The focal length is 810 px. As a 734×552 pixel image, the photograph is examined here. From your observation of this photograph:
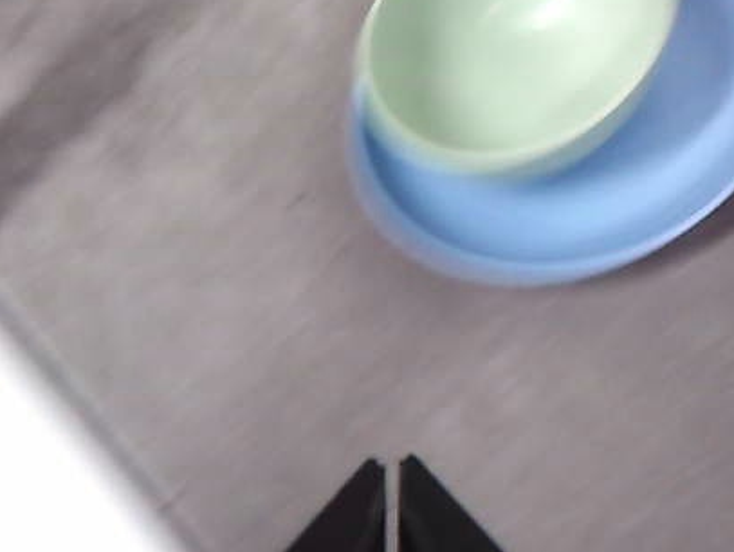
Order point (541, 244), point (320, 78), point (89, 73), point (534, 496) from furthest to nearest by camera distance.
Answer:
point (89, 73), point (320, 78), point (541, 244), point (534, 496)

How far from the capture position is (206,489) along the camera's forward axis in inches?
15.24

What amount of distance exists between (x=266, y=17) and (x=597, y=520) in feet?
1.122

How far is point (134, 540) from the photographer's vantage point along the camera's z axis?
0.391m

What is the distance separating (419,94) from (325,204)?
0.074 m

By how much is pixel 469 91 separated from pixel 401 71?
0.037 meters

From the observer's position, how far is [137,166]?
48.5cm

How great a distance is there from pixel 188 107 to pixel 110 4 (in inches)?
4.76

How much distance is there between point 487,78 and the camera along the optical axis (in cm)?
41.5

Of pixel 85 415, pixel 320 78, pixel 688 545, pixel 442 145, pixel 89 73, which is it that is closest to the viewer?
pixel 688 545

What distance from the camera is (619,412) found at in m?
0.331

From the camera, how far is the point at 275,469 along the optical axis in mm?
378

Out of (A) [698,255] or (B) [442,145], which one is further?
(B) [442,145]

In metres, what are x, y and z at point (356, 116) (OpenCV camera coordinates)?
(-0.006, -0.083, 0.422)

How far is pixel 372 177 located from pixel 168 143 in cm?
14.8

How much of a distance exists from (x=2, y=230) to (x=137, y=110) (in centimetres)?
11.1

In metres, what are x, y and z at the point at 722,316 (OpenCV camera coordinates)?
(0.146, 0.017, 0.331)

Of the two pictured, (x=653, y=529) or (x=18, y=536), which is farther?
(x=18, y=536)

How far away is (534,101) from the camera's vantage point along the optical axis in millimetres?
399

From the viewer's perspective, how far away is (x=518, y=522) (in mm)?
329

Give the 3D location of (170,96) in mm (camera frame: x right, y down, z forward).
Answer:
(-119, -108, 498)

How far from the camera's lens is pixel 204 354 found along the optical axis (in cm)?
41.8

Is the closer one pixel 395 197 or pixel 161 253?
pixel 395 197
